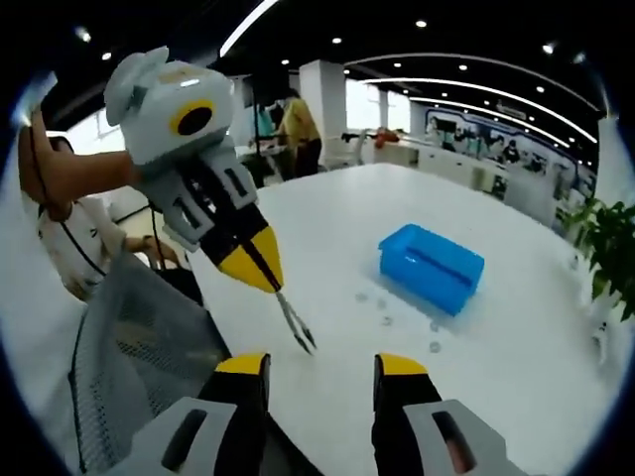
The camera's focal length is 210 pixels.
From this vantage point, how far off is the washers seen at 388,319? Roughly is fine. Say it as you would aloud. Two hundred sixty-five millimetres
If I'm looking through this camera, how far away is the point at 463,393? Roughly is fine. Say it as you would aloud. One hundred sixty millimetres
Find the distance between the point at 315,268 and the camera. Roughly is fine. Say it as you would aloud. Three hundred fifty-nine millimetres
